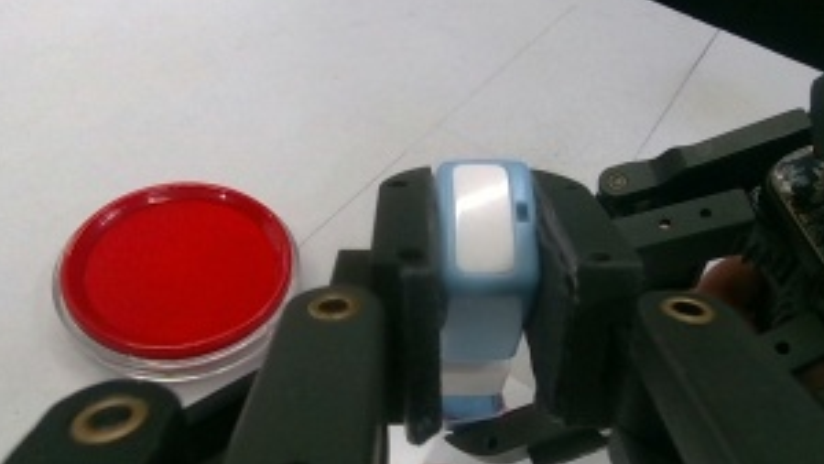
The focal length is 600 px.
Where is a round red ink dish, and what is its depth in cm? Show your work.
Pixel: (177, 267)
Edge pixels: (56, 282), (292, 282)
Size in pixels = 292 − 56 = 236 px
Physical size ≈ 7.4 cm
Depth = focal length × physical size ÷ size in pixels = 600 × 7.4 ÷ 236 = 18.8 cm
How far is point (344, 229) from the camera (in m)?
0.247
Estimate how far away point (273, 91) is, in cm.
29.3
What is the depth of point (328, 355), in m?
0.069
